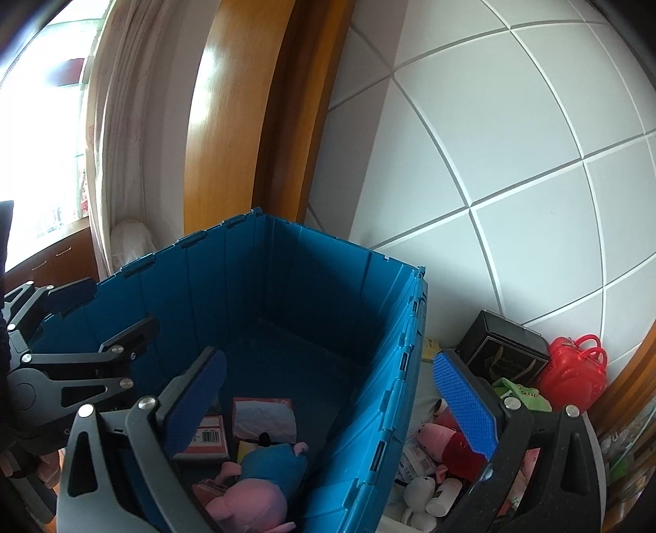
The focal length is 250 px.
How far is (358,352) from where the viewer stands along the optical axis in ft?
2.043

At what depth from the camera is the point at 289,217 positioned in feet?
2.168

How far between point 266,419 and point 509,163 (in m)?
0.800

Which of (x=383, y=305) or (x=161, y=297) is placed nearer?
(x=161, y=297)

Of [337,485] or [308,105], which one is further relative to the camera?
[308,105]

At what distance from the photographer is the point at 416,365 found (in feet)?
0.898

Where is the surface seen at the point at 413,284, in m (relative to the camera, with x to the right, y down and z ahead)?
(0.159, 0.013, 0.448)

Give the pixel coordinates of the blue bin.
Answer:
(369, 394)

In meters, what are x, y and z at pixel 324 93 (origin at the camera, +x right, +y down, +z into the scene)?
(-0.006, -0.452, 0.499)

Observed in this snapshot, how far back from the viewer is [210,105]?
0.545 metres

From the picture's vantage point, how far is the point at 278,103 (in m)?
0.527

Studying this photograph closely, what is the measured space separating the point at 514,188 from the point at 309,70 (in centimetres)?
60.6

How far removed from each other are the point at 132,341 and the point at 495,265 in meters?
0.775

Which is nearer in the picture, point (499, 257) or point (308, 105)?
point (308, 105)

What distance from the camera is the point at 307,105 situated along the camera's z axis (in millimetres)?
512

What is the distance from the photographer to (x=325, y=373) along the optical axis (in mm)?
582

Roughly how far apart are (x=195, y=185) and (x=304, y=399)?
0.696 m

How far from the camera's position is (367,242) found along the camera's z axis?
0.728 metres
